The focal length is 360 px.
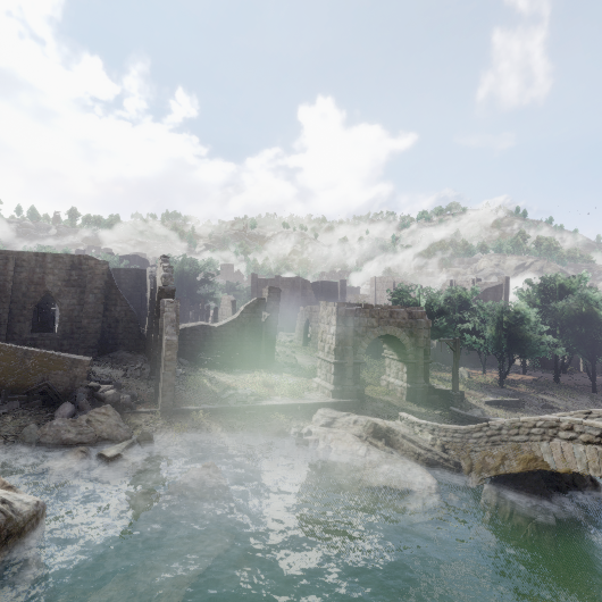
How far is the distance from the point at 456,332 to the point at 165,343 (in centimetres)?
2798

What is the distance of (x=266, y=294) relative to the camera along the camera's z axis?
32814 millimetres

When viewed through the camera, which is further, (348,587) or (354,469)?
(354,469)

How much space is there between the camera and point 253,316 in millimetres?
32337

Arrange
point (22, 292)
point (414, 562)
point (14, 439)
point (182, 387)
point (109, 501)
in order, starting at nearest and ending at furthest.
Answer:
1. point (414, 562)
2. point (109, 501)
3. point (14, 439)
4. point (182, 387)
5. point (22, 292)

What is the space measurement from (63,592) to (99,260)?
21471 mm

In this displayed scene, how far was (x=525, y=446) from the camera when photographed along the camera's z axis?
1407 cm

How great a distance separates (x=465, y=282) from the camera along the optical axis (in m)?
63.3

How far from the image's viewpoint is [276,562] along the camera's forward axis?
11892mm

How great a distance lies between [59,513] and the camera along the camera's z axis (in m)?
12.3

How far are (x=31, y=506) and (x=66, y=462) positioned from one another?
444 centimetres

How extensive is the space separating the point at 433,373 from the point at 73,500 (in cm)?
3280

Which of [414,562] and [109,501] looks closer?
[414,562]

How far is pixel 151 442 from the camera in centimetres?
1594

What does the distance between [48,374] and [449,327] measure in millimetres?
32274

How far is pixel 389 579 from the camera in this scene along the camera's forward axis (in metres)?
11.6

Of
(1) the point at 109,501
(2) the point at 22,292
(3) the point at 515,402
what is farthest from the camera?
(3) the point at 515,402

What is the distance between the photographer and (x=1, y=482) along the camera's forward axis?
1035 centimetres

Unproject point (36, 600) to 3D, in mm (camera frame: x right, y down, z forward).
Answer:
(-6391, 7225, 9088)

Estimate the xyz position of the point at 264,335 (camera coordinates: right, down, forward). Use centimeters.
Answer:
(-313, 291, 3089)

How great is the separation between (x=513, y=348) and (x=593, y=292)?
1448 cm

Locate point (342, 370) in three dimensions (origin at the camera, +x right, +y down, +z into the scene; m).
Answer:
(2.65, 4.46, 23.63)
